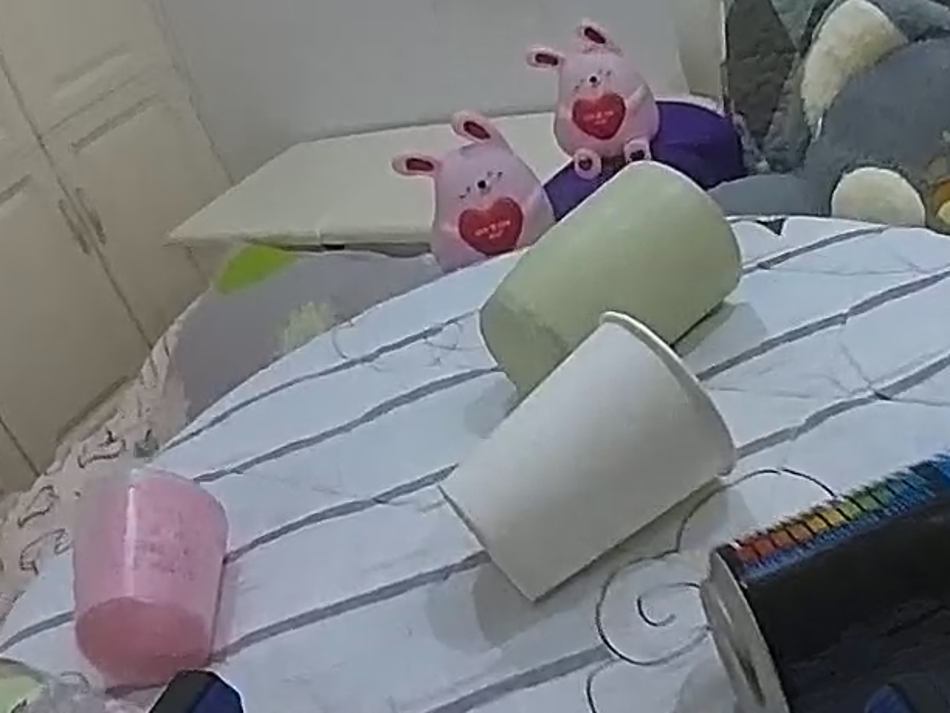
Q1. Which direction, left or right from the camera's perspective, does the white paper cup at [612, 436] travel if someone pushes it directly toward the pink cup at [148, 535]?
A1. Left.

Q2. Seen from the reverse side of a transparent slide of this photo, which side of the white paper cup at [612, 436] is the pink cup at [148, 535] on: right or left?
A2. Right.

